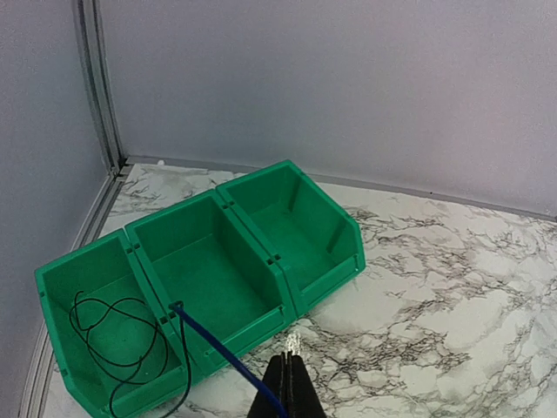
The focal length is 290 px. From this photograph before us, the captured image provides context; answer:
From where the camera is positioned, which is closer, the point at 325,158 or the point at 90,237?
the point at 90,237

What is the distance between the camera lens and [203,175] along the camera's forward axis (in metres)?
0.48

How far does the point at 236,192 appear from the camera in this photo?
376mm

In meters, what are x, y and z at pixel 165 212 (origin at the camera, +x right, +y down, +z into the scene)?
(-0.136, -0.003, 0.321)

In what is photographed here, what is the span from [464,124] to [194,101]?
470 millimetres

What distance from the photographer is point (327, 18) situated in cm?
33.6

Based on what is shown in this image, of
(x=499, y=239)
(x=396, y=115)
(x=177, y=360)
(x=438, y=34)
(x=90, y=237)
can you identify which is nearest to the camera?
(x=177, y=360)

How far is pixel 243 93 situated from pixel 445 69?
12.68 inches

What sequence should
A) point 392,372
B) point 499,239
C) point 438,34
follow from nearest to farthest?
1. point 392,372
2. point 438,34
3. point 499,239

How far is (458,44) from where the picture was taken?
0.34 m

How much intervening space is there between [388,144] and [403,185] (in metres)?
0.11

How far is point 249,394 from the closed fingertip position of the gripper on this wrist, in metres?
0.23

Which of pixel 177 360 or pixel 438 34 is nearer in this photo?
pixel 177 360

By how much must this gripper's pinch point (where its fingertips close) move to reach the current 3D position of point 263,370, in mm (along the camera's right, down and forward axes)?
(-24, 120, 204)

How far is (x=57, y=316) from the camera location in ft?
0.75

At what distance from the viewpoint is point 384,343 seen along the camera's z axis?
0.34m

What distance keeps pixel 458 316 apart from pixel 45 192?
627mm

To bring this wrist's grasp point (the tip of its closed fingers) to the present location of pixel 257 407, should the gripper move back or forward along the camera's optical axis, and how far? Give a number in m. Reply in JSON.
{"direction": "back", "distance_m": 0.030}

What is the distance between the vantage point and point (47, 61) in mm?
265

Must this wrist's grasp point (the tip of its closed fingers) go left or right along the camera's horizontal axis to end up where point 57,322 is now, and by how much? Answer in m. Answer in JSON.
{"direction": "left", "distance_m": 0.228}

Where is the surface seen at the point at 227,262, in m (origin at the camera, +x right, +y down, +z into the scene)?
(-0.074, 0.062, 0.377)

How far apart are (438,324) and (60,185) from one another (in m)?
0.59

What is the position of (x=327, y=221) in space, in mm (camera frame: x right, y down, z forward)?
(58, 9, 387)

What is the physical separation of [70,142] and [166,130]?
0.563ft

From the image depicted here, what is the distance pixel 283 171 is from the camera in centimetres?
41.0

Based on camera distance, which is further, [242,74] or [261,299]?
[242,74]

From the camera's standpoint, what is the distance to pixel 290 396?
67mm
